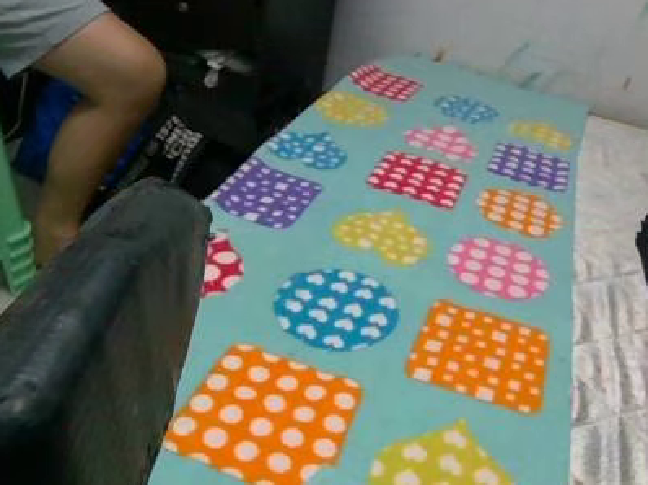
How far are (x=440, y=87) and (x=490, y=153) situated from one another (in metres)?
0.274

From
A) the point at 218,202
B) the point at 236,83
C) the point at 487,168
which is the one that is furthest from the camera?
the point at 236,83

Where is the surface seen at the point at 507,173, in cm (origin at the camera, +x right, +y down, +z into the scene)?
(28.7, -10.9, 102.8)

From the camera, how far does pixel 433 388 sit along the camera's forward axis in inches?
24.21

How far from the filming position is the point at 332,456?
53.5cm

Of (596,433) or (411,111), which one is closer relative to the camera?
(596,433)

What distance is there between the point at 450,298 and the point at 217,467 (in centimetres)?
32.9

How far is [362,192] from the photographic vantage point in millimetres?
902

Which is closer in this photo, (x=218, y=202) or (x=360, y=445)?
(x=360, y=445)

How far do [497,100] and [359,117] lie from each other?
34.7 cm

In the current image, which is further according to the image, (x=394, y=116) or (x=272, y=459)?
(x=394, y=116)

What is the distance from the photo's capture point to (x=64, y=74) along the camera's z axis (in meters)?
1.021

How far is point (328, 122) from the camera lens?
42.00 inches

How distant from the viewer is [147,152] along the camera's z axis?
1278 millimetres

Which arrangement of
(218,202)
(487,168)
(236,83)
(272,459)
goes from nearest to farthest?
(272,459) → (218,202) → (487,168) → (236,83)

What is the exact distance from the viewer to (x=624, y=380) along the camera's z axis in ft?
2.166

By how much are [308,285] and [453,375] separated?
0.181 m

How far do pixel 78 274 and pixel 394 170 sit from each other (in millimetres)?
916

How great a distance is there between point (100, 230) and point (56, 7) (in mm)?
1021

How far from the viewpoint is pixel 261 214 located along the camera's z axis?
32.29 inches

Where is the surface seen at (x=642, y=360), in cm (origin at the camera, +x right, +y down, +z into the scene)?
(33.4, 12.4, 69.2)

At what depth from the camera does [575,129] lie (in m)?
1.239

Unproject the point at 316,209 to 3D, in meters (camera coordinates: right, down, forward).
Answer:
(-0.009, -0.043, 0.851)
